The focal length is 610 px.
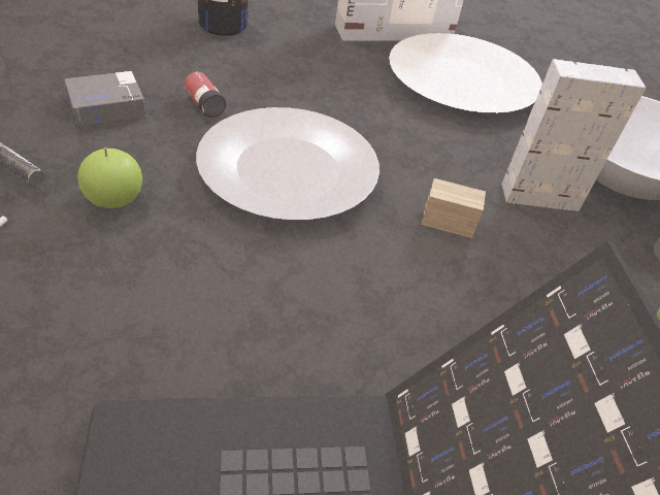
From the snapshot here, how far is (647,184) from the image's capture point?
0.706m

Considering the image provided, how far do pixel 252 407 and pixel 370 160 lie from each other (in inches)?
14.17

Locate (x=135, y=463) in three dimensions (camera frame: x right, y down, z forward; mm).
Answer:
(-144, 160, 447)

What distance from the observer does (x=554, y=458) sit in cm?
37.0

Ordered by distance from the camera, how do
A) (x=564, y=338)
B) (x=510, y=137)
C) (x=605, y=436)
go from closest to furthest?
1. (x=605, y=436)
2. (x=564, y=338)
3. (x=510, y=137)

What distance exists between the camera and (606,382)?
14.27 inches

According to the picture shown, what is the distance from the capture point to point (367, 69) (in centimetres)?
93.1

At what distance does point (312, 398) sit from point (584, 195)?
431mm

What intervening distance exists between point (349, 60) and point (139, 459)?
69.0 cm

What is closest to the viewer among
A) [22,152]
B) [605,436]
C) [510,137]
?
[605,436]

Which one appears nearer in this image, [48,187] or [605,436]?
[605,436]

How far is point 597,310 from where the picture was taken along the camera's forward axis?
0.386 meters

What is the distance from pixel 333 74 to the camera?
35.72 inches

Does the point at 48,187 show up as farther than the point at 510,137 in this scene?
No

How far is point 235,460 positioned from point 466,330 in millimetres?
256

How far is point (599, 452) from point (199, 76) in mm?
652

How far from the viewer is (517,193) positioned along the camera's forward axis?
0.726 meters

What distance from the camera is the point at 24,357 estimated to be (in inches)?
20.14

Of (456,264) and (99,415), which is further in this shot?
(456,264)

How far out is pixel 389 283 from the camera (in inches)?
24.46

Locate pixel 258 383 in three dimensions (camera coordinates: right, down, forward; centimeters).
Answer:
(-6.2, 11.7, 52.1)

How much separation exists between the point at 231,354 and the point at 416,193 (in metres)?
0.315

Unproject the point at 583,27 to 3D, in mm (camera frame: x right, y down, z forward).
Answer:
(478, -416, 1143)
